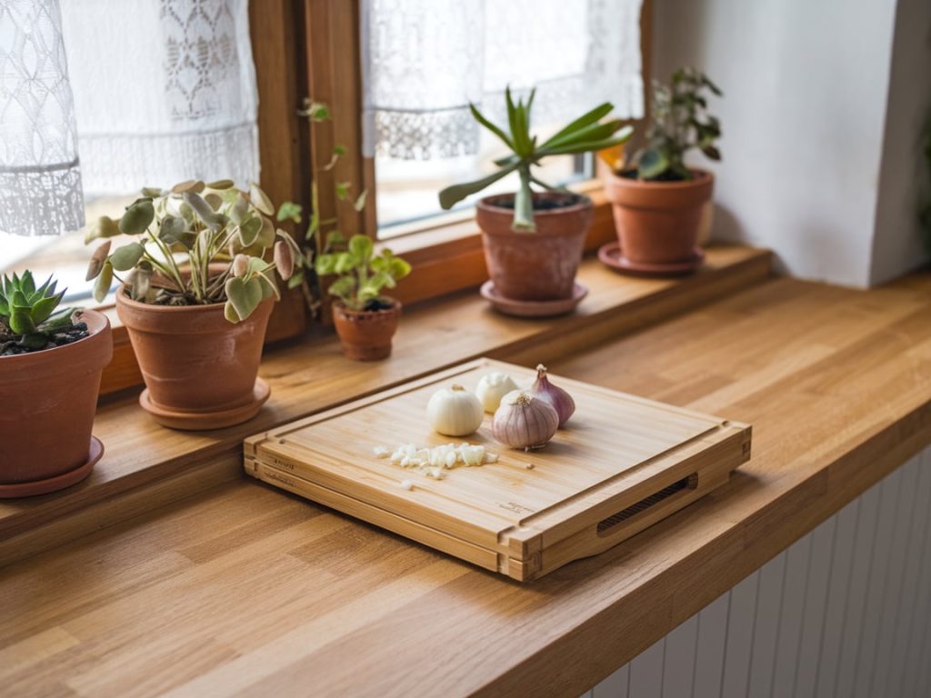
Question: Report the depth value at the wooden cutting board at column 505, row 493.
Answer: around 1.35 m

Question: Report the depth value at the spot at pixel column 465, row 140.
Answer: around 1.74 m

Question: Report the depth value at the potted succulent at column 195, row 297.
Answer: around 1.45 m

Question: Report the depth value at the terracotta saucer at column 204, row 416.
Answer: around 1.46 m

